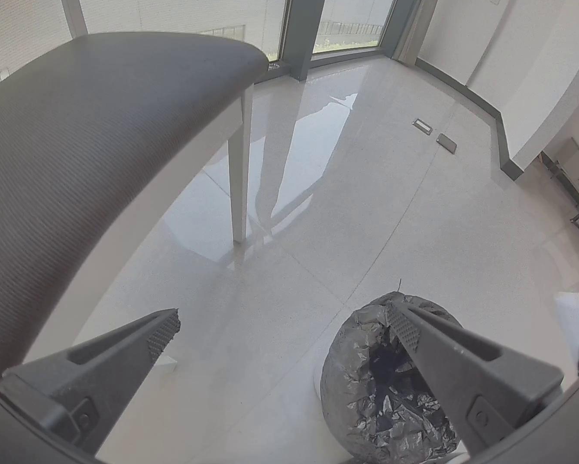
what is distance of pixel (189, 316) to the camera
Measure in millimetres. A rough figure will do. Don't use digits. four hundred fifty-five millimetres
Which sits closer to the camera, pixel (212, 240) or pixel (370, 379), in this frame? pixel (370, 379)
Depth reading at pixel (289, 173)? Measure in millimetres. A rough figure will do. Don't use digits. seven hundred seven millimetres
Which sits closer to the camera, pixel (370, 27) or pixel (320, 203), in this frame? pixel (320, 203)
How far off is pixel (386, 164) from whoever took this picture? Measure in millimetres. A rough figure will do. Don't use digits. eight hundred twenty-eight millimetres
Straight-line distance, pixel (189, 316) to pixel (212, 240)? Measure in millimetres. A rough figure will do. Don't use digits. one hundred ninety-two millimetres
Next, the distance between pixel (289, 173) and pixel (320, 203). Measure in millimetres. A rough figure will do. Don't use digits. one hundred forty-three millimetres
